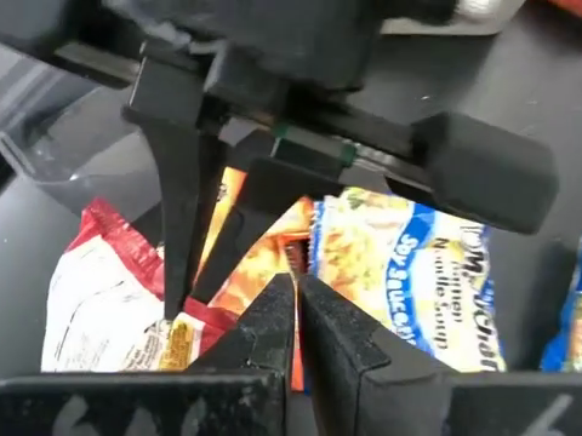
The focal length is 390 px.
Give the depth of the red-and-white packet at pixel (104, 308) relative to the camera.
0.150 metres
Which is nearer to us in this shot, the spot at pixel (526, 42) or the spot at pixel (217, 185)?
the spot at pixel (217, 185)
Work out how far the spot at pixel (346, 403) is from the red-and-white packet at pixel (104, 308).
0.119 metres
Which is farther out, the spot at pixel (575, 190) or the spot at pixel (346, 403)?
the spot at pixel (575, 190)
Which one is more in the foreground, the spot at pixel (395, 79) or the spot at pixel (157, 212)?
the spot at pixel (157, 212)
